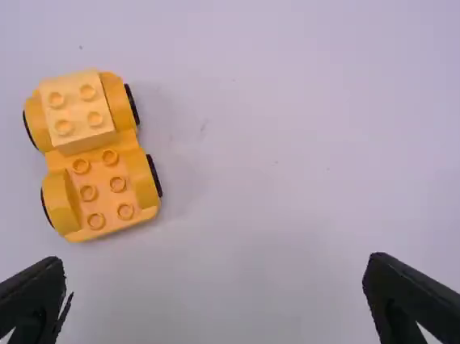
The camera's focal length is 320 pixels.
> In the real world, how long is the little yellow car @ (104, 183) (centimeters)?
Somewhere around 8.9 cm.
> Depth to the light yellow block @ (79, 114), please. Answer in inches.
6.6 in or so.
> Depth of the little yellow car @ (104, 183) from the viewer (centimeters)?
It's 17.4 cm away.
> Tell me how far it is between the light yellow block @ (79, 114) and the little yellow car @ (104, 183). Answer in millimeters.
39 mm or so.
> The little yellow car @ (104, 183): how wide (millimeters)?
Best guess: 51 mm.
